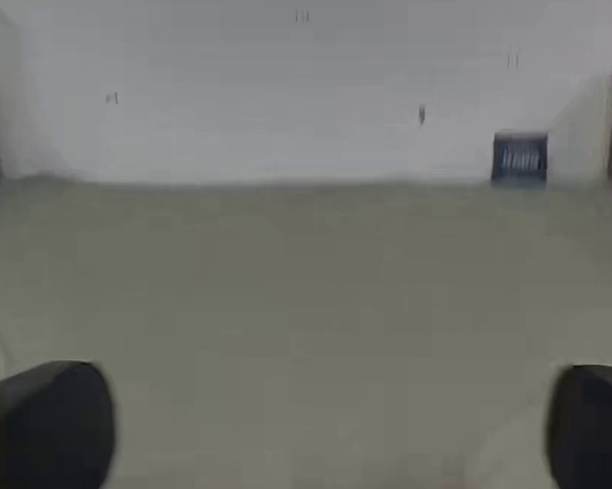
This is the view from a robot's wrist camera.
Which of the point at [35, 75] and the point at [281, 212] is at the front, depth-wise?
The point at [281, 212]
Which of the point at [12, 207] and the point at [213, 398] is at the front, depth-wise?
The point at [213, 398]
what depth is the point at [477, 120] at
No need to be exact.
About 111 centimetres
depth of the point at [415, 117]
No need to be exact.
About 114 centimetres
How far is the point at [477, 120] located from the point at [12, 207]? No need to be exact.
About 142 centimetres
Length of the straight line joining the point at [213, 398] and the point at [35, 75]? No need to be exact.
About 138 centimetres
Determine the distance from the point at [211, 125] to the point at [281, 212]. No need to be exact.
About 41 centimetres
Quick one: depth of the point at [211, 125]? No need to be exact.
About 122 centimetres
